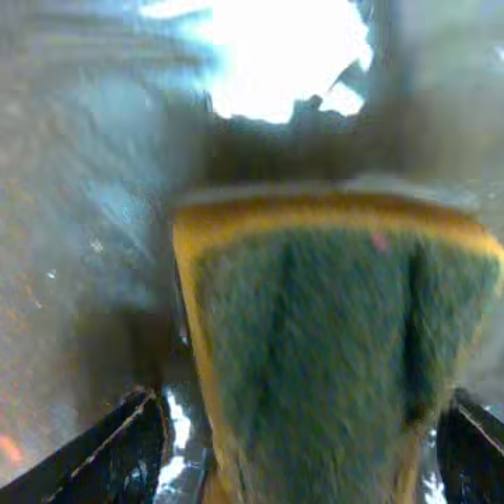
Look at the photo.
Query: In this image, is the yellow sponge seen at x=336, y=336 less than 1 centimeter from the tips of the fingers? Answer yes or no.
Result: No.
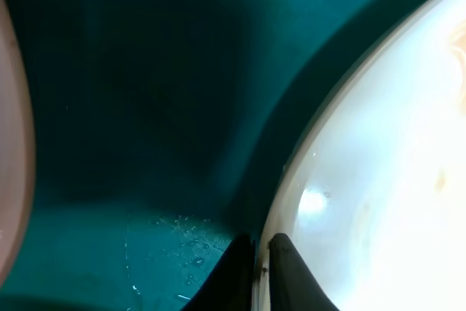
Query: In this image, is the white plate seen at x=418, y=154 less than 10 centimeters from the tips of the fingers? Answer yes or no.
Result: Yes.
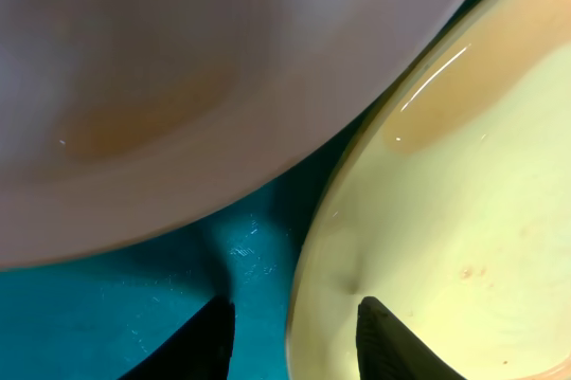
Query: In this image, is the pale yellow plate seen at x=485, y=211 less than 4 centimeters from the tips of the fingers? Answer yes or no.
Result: No.
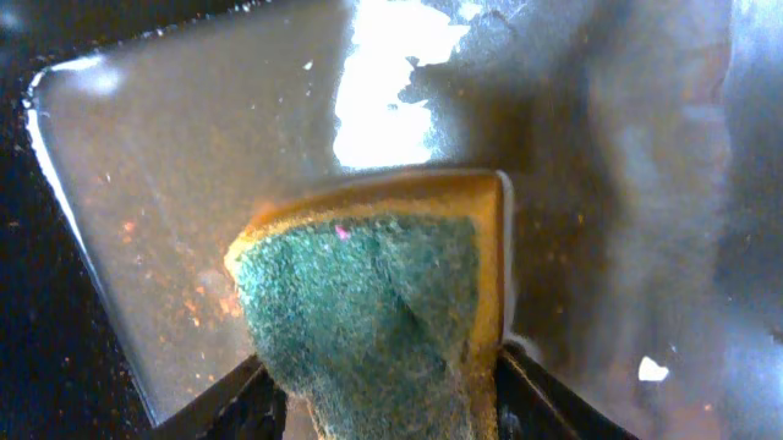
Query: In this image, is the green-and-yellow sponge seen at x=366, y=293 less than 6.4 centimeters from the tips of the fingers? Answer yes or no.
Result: Yes.
